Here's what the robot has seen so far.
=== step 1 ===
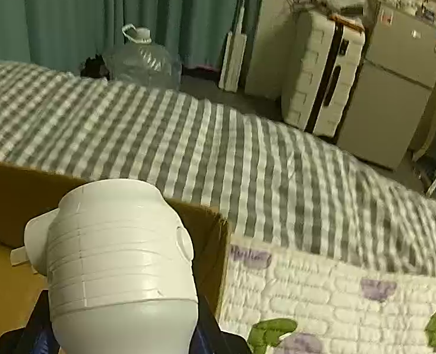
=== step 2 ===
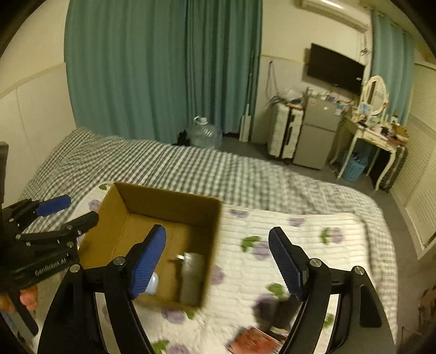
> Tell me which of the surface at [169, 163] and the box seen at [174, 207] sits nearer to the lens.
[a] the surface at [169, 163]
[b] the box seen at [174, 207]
[b] the box seen at [174, 207]
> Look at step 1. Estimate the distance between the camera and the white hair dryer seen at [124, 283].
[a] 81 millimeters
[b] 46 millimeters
[a] 81 millimeters
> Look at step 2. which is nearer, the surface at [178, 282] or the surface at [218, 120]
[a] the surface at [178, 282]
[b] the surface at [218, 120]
[a] the surface at [178, 282]
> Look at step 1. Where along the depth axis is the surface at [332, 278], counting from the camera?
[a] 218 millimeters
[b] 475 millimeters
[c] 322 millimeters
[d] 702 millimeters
[c] 322 millimeters
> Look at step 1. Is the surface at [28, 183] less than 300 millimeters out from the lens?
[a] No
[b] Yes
[b] Yes
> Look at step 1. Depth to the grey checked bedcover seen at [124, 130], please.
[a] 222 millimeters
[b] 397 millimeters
[b] 397 millimeters
